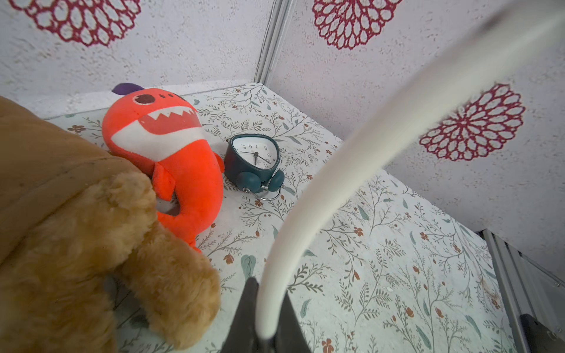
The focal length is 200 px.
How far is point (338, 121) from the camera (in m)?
0.605
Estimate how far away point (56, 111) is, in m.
0.289
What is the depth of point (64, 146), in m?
0.148
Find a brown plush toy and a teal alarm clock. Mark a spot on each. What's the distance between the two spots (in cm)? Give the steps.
Brown plush toy: at (81, 229), depth ≈ 11.3 cm
Teal alarm clock: at (252, 158), depth ≈ 29.1 cm
Gap across the image ≈ 9.7 cm
Depth gap = 29.1 − 11.3 = 17.8 cm
Total distance = √(gap across the image² + depth gap²) = √(9.7² + 17.8²) = 20.3 cm
